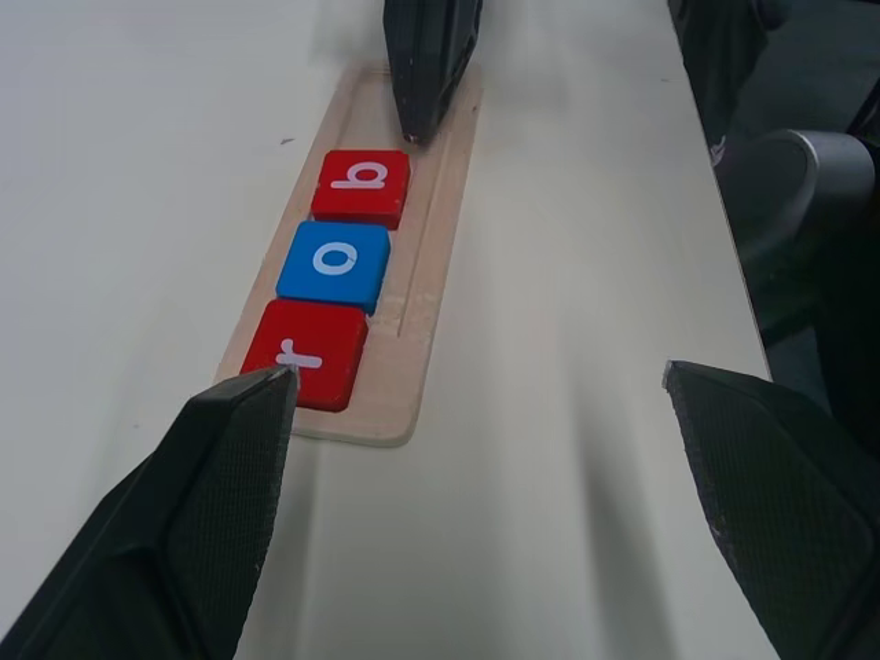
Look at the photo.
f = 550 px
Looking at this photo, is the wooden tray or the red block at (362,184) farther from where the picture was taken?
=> red block
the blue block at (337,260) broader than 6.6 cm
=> No.
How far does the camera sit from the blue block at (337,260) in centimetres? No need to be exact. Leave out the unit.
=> 17
